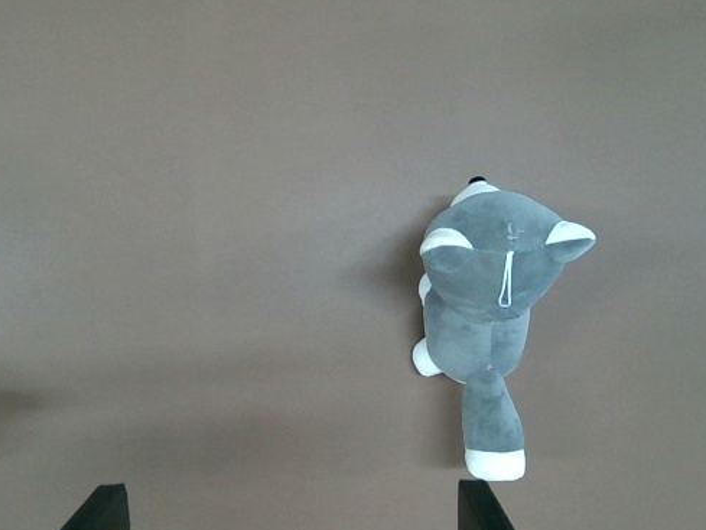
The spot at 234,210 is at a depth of 23 in.
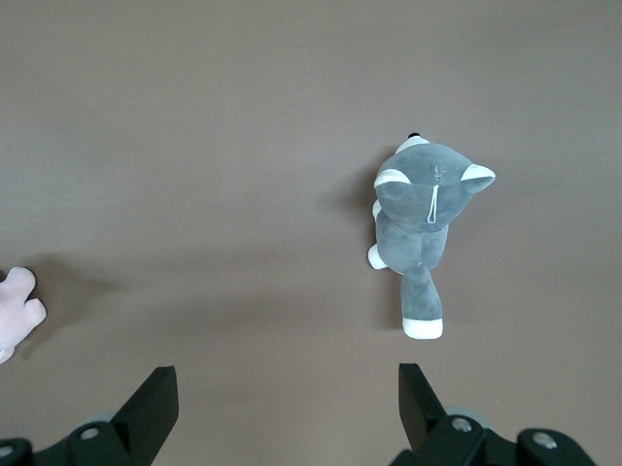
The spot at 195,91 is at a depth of 22 in.
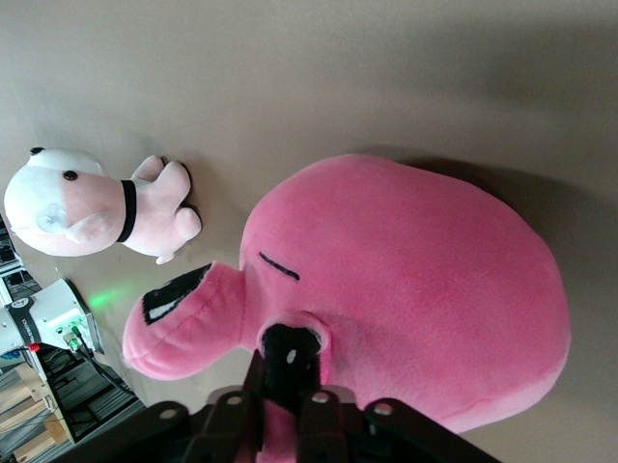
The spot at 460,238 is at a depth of 7 in.
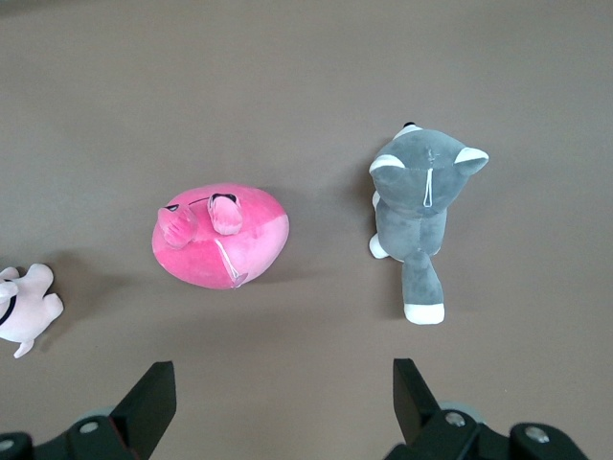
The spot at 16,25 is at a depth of 23 in.
